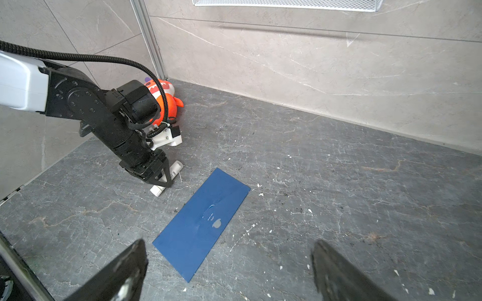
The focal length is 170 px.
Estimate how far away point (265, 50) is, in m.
0.562
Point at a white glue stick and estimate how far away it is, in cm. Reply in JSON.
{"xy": [176, 166], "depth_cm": 46.4}
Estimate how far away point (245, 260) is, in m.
0.328
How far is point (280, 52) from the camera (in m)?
0.546
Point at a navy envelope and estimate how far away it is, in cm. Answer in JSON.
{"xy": [188, 237], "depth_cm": 35.8}
